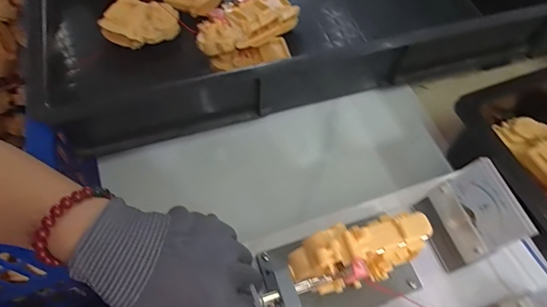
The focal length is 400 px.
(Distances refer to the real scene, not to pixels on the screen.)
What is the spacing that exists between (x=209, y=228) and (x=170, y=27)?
0.330 metres

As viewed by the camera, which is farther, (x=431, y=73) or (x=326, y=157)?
(x=431, y=73)

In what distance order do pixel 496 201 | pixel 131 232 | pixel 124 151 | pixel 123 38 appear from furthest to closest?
pixel 123 38 > pixel 124 151 > pixel 496 201 > pixel 131 232

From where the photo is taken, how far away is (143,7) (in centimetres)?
52.7

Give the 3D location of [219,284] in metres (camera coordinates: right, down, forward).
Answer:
(-0.035, 0.085, 0.257)

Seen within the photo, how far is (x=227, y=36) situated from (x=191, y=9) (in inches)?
4.32

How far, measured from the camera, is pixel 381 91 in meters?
0.508

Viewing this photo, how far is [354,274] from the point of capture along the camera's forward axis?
25.7 cm

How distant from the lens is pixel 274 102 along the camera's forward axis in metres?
0.466

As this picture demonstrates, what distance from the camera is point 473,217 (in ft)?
1.017

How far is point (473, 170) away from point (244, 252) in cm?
18.8

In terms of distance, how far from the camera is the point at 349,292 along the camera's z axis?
309mm

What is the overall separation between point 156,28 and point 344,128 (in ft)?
0.886

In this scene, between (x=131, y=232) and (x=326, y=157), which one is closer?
(x=131, y=232)

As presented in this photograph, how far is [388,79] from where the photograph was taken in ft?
1.638

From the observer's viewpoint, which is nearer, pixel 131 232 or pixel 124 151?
pixel 131 232

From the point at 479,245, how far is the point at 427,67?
277 mm

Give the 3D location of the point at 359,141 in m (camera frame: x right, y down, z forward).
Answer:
(0.103, -0.014, 0.474)

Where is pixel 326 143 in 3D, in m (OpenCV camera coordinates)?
(0.063, -0.012, 0.470)

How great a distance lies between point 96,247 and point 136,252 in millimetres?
24

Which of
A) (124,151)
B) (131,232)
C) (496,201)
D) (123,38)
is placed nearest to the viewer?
(131,232)

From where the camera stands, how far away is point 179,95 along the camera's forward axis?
40.6 centimetres

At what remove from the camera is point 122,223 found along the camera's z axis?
0.263 meters
